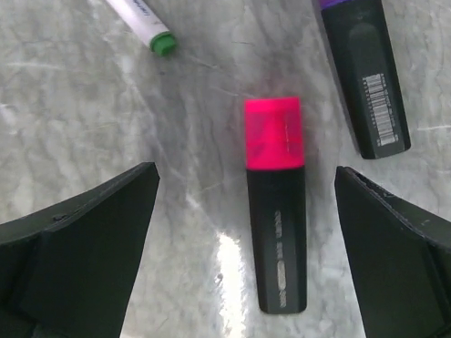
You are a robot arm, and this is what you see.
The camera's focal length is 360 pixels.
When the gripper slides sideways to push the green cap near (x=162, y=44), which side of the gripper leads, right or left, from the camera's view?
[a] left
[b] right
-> a
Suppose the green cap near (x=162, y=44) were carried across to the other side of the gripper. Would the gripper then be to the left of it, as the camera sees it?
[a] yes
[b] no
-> a
